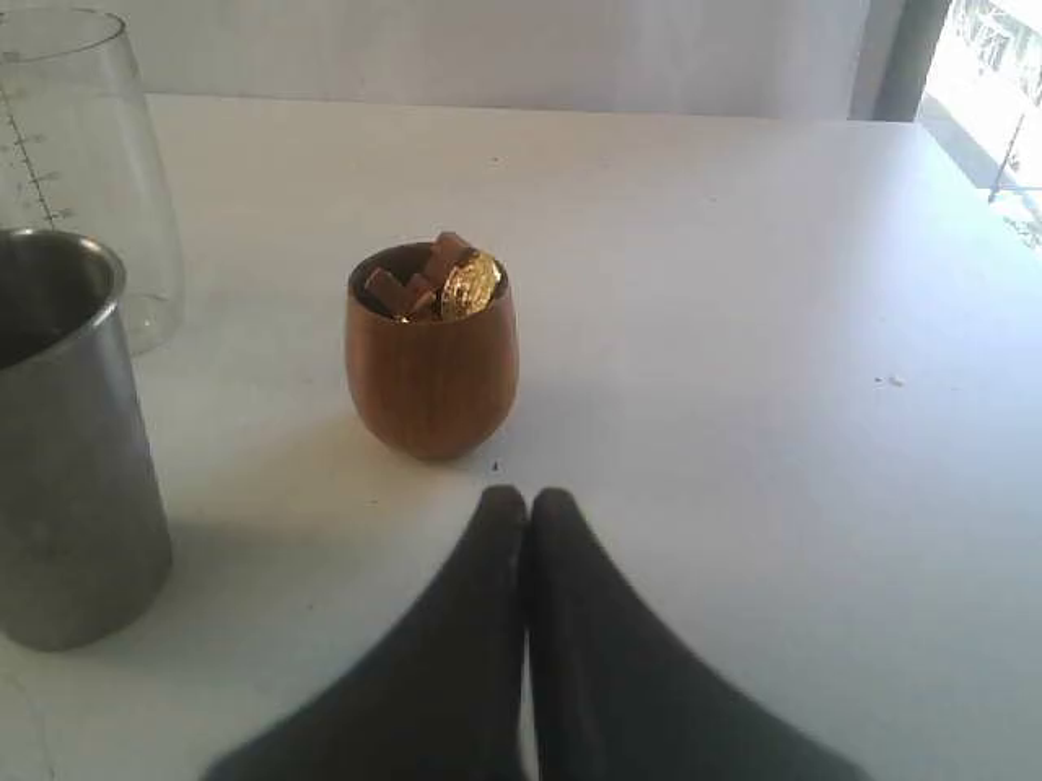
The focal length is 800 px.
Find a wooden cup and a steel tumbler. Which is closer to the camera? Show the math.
Wooden cup: at (432, 366), depth ≈ 30.8 cm
Steel tumbler: at (65, 472), depth ≈ 23.9 cm
Depths: 23.9 < 30.8
Closer: steel tumbler
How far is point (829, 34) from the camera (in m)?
0.698
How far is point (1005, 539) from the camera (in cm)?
31.7
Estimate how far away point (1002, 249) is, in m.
0.512
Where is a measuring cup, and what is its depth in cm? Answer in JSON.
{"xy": [90, 163], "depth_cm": 36.0}
